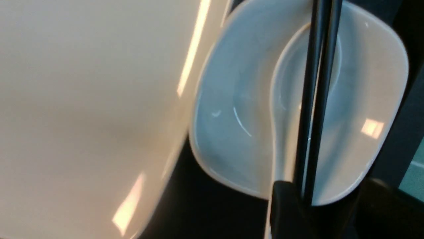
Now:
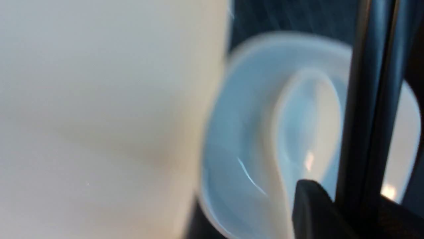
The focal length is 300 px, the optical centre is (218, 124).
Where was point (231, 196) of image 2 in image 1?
[229, 145]
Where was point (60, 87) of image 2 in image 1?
[55, 32]
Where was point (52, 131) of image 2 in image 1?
[45, 78]
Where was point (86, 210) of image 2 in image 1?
[81, 162]
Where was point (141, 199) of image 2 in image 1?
[139, 150]
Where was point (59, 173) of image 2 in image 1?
[53, 123]
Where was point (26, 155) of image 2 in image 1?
[16, 104]
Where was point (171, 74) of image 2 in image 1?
[173, 22]
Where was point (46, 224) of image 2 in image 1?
[38, 177]
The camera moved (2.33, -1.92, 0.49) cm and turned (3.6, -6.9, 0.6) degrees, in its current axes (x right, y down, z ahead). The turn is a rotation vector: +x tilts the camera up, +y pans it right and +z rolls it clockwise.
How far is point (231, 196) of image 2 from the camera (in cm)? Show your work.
In image 1: (229, 145)
Lens distortion: small
Without the rotation = (229, 145) rotated by (-3.6, 6.9, -0.6) degrees = (266, 164)
Disparity in x = 266 − 231 = 35 px
Pixels from centre = 266 − 218 = 48 px
Depth = (focal length × move right − pixels from centre × move ahead) ÷ disparity = (300 × 2.33 − 48 × 0.49) ÷ 35 = (699 − 23.52) ÷ 35 = 675.48 ÷ 35 = 19.3 cm
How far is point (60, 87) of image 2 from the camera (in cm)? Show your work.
In image 1: (55, 32)
Lens distortion: small
Without the rotation = (55, 32) rotated by (-3.6, 6.9, -0.6) degrees = (101, 58)
Disparity in x = 101 − 60 = 41 px
Pixels from centre = 101 − 218 = -117 px
Depth = (focal length × move right − pixels from centre × move ahead) ÷ disparity = (300 × 2.33 − (-117) × 0.49) ÷ 41 = (699 − (-57.33)) ÷ 41 = 756.33 ÷ 41 = 18.4 cm
